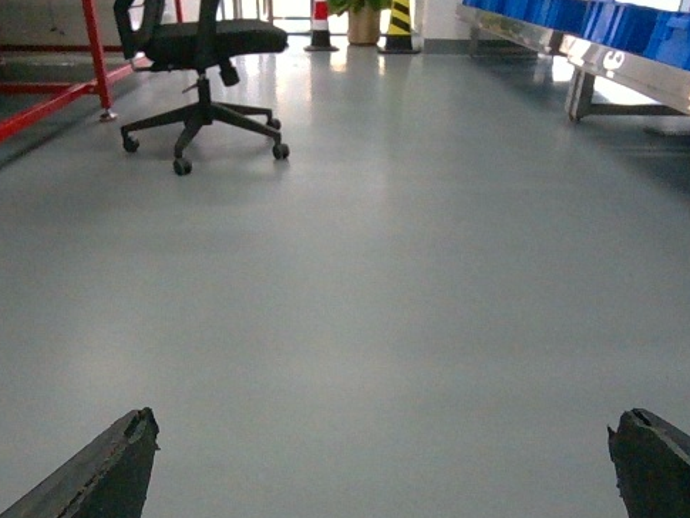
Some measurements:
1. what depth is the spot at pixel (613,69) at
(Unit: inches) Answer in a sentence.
From the viewpoint of this photo, the spot at pixel (613,69) is 80.9 inches away.
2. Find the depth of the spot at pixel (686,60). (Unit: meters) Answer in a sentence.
From the lens, the spot at pixel (686,60) is about 1.712 meters away.
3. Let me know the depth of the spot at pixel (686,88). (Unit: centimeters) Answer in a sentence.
The estimated depth of the spot at pixel (686,88) from the camera is 167.3 centimeters.
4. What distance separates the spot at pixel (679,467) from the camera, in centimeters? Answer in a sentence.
From where the picture was taken, the spot at pixel (679,467) is about 8.1 centimeters away.
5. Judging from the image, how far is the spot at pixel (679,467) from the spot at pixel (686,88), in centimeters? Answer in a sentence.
From the spot at pixel (679,467) to the spot at pixel (686,88) it is 190.9 centimeters.
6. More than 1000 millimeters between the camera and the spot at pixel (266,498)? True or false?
False.
